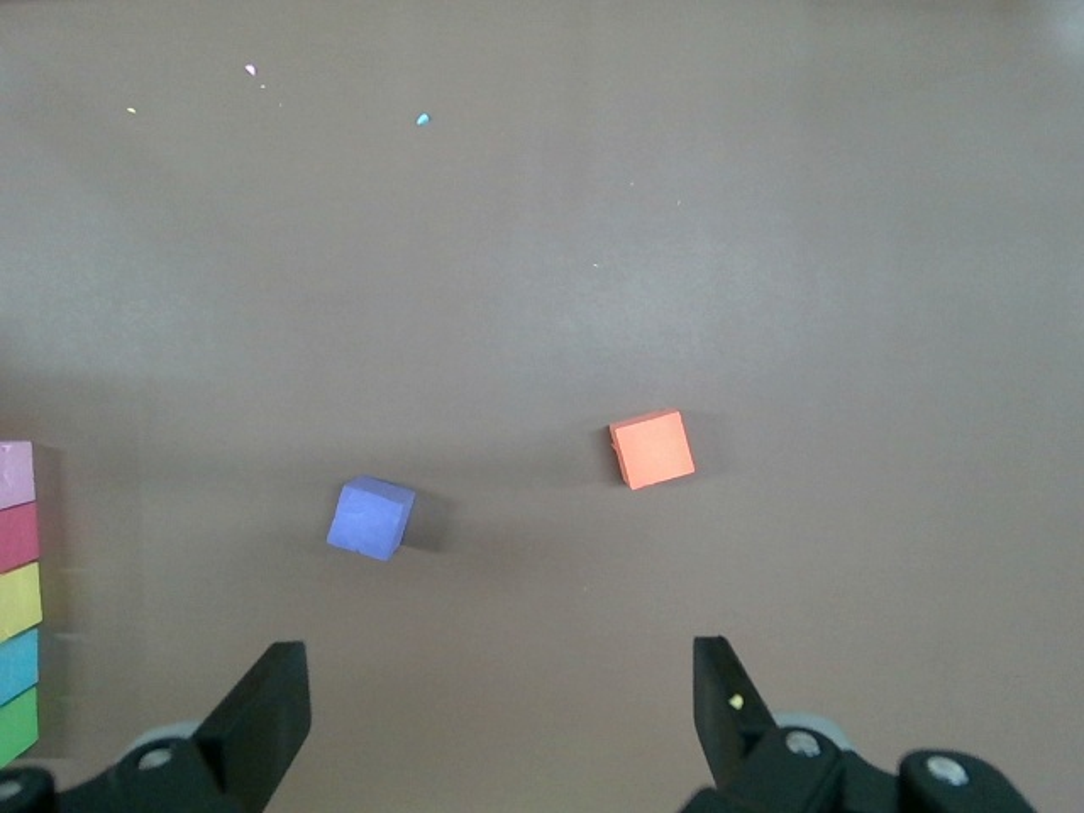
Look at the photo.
Looking at this photo, what's the depth of the pink block at (17,520)?
[A] 0.32 m
[B] 1.34 m
[C] 2.77 m
[D] 0.65 m

[D] 0.65 m

open gripper how much for the orange block at (649,441)?
[A] 0.07 m
[B] 0.04 m

[A] 0.07 m

